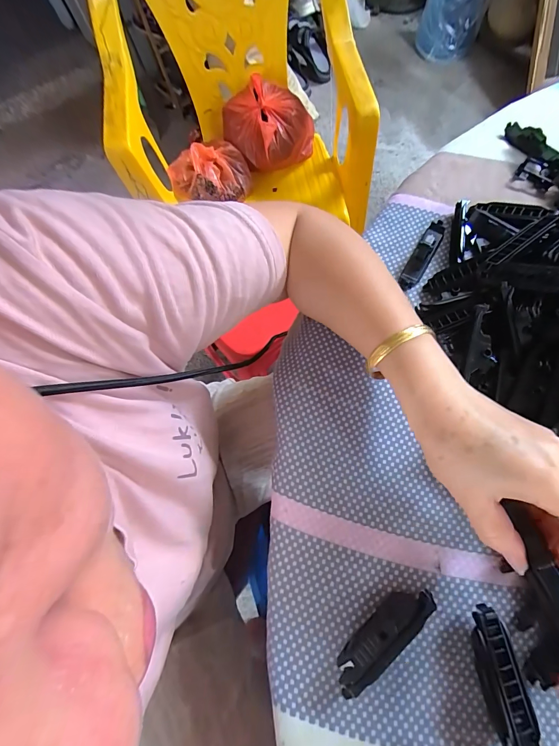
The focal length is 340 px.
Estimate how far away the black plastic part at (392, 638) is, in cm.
22.7
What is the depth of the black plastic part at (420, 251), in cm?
32.8
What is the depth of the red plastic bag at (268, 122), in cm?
86.3
